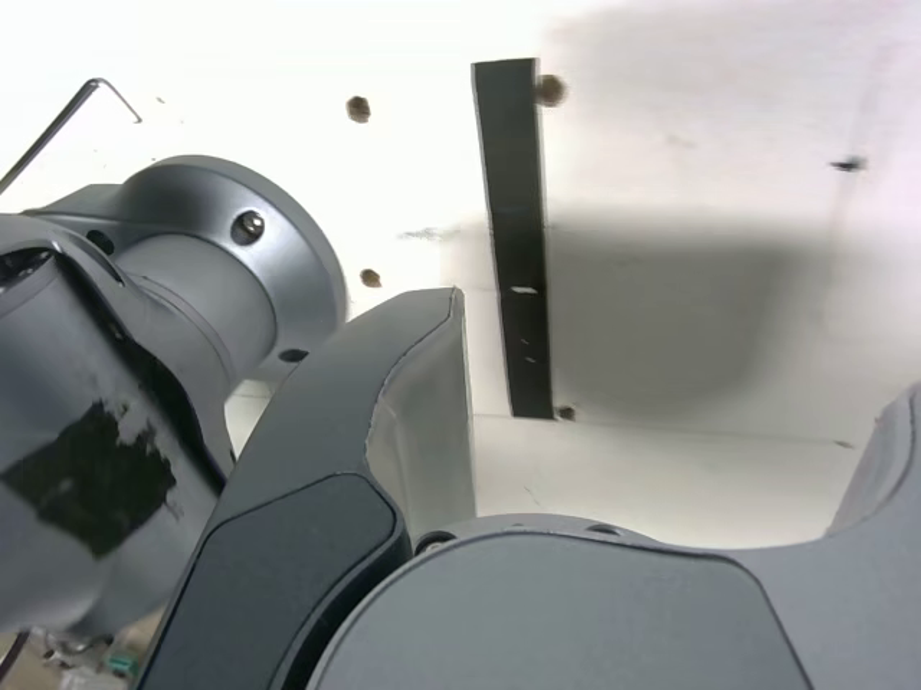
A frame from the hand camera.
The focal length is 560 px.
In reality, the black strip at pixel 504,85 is 1.8cm wide.
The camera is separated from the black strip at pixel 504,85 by 17.4cm.
